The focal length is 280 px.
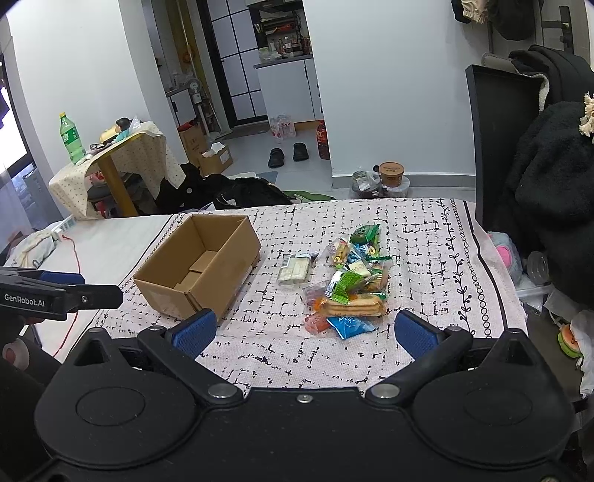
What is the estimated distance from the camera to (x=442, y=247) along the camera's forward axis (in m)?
0.460

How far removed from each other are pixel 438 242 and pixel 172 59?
3.473 m

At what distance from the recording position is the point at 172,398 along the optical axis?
4.9 centimetres

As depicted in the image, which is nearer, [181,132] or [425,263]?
[425,263]

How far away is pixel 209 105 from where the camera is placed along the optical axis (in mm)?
2938

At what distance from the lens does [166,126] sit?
1.677 metres

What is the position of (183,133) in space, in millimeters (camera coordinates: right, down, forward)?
(-935, -863, 1874)

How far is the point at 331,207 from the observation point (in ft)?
2.112

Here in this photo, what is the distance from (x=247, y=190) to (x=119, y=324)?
101.8 cm

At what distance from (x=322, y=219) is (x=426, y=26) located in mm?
1169

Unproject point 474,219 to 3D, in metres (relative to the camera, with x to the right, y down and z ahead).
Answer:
(0.350, -0.053, 0.497)

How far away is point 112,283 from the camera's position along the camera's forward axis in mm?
593

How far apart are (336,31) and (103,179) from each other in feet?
5.343

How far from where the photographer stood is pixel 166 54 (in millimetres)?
2350

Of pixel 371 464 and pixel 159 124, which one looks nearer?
pixel 371 464

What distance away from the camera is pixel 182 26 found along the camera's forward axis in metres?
2.279

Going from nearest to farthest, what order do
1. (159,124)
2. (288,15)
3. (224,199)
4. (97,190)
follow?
(224,199)
(97,190)
(159,124)
(288,15)

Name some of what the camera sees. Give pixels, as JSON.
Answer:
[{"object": "green bottle", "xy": [71, 139]}]
